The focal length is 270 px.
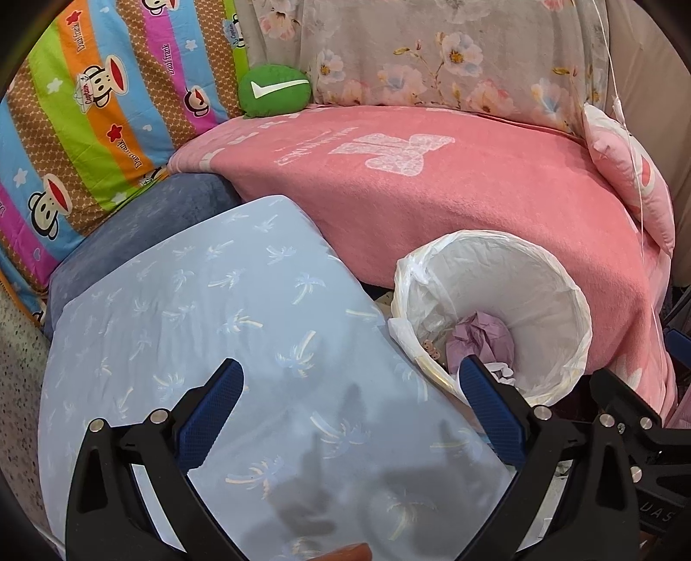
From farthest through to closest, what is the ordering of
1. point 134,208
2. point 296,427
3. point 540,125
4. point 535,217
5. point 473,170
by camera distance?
point 134,208 → point 540,125 → point 473,170 → point 535,217 → point 296,427

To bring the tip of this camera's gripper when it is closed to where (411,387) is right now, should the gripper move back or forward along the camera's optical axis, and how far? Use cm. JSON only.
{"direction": "forward", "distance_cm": 8.7}

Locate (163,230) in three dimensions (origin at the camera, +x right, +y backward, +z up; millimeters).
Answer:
(-529, -598, 145)

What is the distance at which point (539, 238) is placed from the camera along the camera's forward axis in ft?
1.002

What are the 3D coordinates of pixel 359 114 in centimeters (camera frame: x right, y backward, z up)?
(2.7, -78.9, 58.1)

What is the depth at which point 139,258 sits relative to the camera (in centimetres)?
42.2

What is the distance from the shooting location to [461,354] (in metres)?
0.409

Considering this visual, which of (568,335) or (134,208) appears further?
(134,208)

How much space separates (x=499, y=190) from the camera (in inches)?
14.73

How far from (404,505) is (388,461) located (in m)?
0.042

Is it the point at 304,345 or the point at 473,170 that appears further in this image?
the point at 473,170

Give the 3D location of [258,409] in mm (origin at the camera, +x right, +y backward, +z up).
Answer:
(-87, -216, -119)

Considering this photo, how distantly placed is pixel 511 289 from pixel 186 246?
22.15 inches

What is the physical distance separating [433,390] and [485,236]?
0.230 metres

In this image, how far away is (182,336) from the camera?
0.281 metres

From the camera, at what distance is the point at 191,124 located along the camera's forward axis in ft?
2.721

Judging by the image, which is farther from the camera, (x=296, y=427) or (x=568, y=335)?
(x=568, y=335)

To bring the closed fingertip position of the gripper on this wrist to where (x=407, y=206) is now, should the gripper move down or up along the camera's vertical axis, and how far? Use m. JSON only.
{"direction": "up", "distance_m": 0.157}

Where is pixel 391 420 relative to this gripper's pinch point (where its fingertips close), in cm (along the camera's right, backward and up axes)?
(3.4, -6.9, -8.2)

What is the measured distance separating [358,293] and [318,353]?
87 mm

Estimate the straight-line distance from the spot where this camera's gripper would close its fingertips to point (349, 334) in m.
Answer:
0.138

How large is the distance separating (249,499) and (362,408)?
13.3cm

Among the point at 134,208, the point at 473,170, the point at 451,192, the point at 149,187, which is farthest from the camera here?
the point at 149,187

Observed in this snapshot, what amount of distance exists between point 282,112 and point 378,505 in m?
1.334

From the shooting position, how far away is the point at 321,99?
1.051 meters

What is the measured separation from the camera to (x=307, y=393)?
22.5 cm

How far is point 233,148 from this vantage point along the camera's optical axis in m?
0.690
